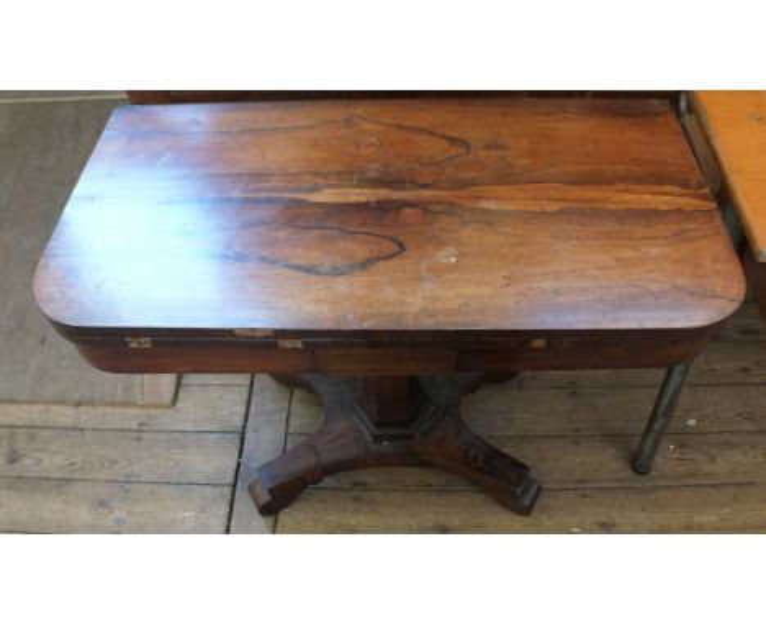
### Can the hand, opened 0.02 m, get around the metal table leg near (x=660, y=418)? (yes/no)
No

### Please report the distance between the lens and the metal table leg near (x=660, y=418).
Roughly 195.0 cm

